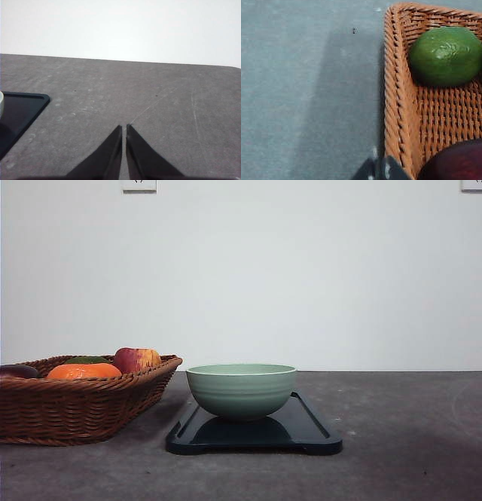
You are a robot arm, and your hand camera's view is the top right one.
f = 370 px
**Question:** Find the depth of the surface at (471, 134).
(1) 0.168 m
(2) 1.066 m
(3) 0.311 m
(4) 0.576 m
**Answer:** (3)

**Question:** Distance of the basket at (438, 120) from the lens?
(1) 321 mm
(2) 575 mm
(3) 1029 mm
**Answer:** (1)

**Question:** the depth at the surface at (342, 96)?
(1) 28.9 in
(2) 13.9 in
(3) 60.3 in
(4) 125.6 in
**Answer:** (2)

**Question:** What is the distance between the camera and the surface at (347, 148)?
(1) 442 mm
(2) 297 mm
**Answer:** (2)

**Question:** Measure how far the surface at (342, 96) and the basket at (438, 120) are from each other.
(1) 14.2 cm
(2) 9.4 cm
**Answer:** (2)

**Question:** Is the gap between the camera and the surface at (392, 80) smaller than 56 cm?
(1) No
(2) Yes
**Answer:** (2)

